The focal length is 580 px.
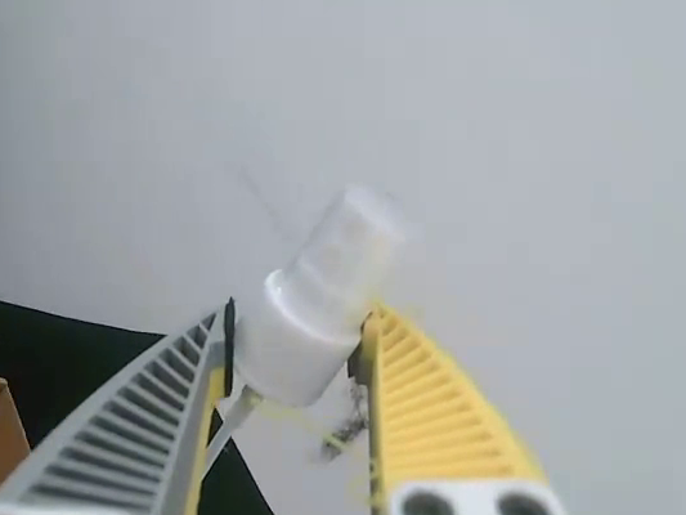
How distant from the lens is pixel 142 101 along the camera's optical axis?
67.0 centimetres

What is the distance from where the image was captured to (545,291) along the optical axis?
0.507 metres

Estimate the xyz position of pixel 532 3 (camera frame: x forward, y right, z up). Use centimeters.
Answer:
(51.3, 16.4, 22.1)

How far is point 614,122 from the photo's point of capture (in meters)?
0.490

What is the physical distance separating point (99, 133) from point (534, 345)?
54.1 cm

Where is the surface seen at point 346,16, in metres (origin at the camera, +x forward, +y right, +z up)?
(0.577, 0.004, 0.240)

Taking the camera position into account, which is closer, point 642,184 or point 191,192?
point 642,184

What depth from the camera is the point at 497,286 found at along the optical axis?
0.521 metres

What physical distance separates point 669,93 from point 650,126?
0.096 ft

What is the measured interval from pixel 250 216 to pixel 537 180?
286 millimetres

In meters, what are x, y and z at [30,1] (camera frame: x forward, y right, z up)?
(0.729, -0.407, 0.332)

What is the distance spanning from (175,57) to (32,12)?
24.0cm

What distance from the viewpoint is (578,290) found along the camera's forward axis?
0.498 metres

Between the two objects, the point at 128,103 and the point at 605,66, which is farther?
the point at 128,103

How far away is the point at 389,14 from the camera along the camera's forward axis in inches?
22.05

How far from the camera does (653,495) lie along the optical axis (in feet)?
1.569

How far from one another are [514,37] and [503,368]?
0.288 m

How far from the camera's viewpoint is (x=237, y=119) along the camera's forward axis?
62.4 cm

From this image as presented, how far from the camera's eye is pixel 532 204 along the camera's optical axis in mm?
511

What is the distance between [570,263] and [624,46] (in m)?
0.182

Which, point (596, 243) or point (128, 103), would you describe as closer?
point (596, 243)
